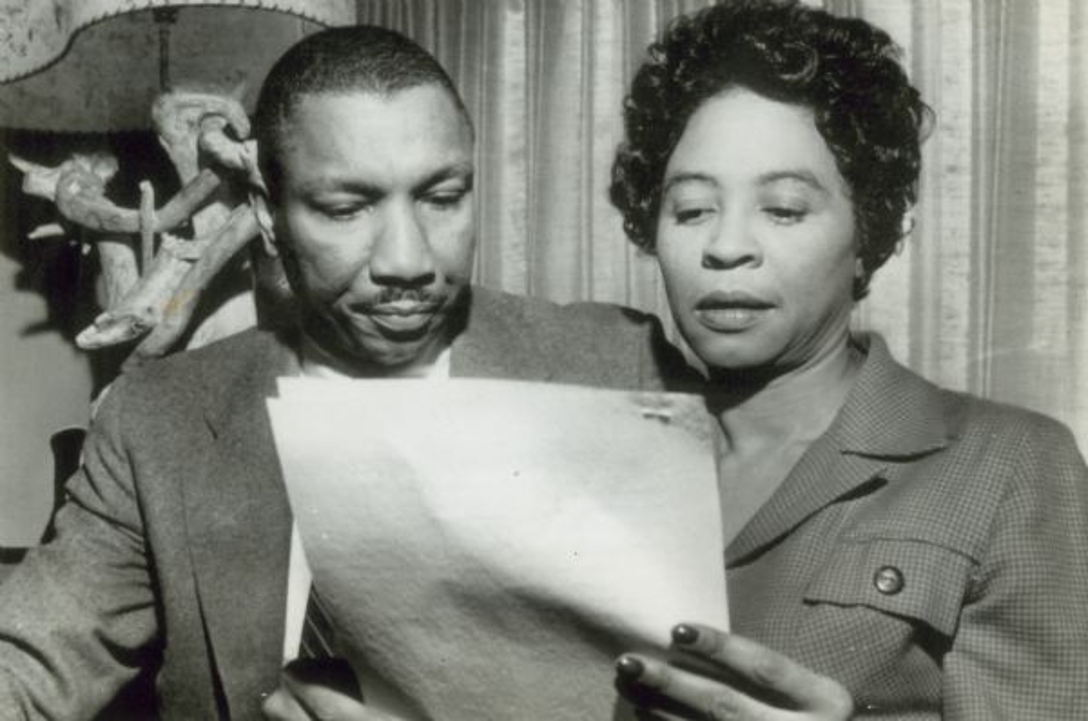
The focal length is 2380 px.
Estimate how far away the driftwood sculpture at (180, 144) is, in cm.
206.1
